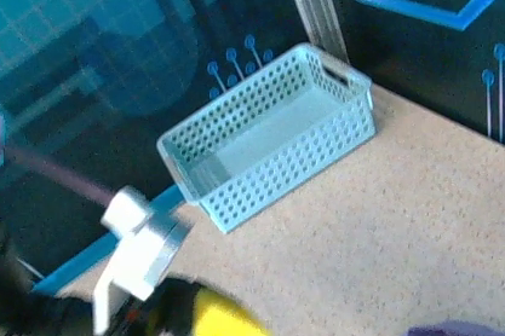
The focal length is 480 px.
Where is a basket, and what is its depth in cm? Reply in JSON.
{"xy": [299, 114], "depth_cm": 79.1}
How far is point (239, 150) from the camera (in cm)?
80.2
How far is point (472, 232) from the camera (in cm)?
52.7
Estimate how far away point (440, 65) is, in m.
0.61
